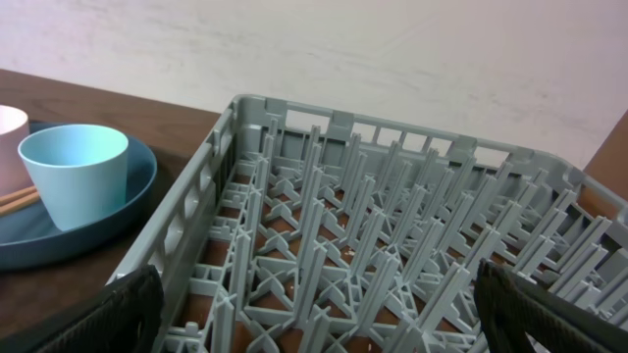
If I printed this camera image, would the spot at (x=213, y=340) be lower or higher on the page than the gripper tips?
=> Lower
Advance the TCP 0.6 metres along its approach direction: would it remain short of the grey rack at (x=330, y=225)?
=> No
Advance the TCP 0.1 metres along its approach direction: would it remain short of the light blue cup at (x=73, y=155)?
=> Yes
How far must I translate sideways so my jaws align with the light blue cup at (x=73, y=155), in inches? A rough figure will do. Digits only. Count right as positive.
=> -9
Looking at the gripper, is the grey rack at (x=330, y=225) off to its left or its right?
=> right
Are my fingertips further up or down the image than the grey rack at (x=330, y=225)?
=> Down
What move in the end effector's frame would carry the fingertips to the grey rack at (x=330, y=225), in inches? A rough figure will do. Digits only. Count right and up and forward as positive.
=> (1, -5, 10)
